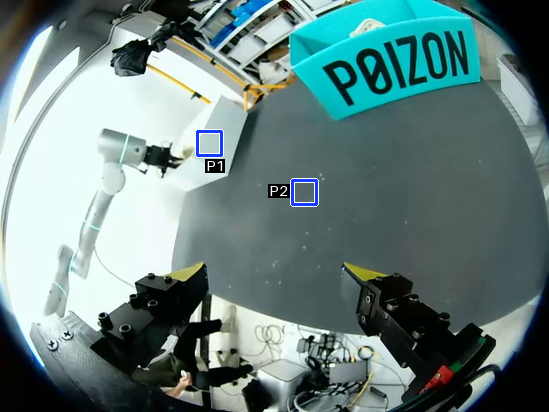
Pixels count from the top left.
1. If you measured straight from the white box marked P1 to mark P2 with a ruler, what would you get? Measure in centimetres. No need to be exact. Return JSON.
{"value_cm": 36}
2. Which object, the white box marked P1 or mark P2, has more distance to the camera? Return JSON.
{"value": "white box marked P1"}
